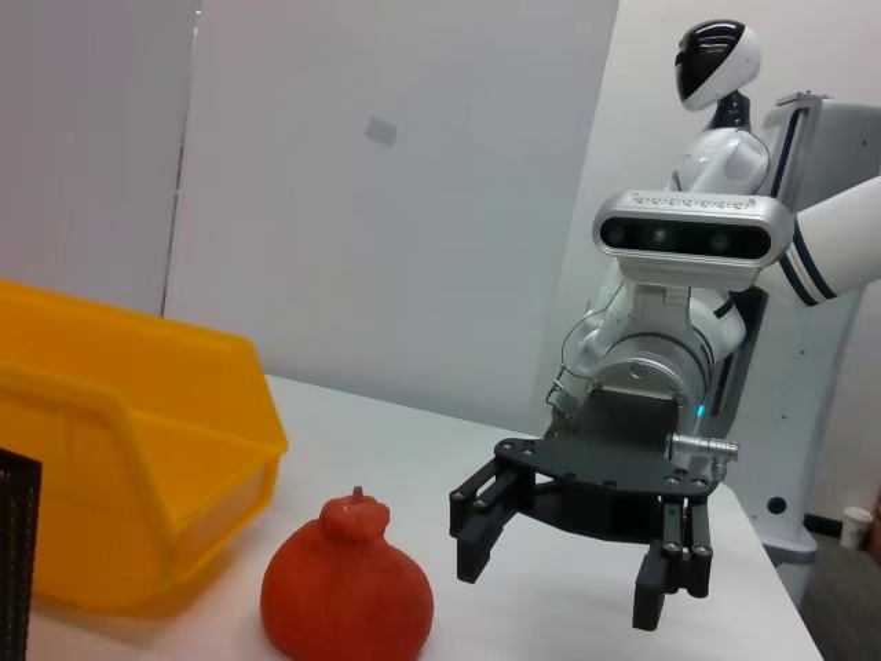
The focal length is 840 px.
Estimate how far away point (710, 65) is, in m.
1.99
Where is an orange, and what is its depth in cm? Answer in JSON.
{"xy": [347, 596], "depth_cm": 39.1}
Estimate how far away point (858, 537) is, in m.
2.92
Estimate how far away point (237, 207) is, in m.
0.88
